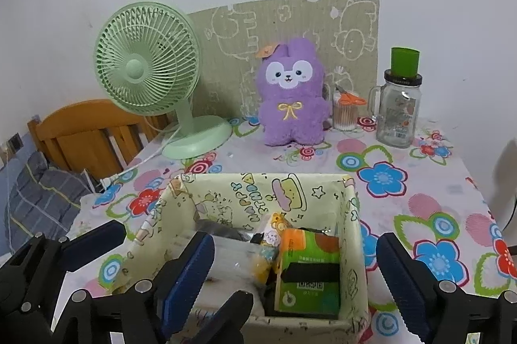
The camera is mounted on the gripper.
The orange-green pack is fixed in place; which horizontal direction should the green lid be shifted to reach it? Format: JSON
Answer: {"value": "left"}
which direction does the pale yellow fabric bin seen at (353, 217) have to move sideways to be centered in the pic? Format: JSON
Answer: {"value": "left"}
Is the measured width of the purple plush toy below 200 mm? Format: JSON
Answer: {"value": true}
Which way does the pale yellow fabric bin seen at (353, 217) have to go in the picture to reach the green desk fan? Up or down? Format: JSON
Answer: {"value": "up"}
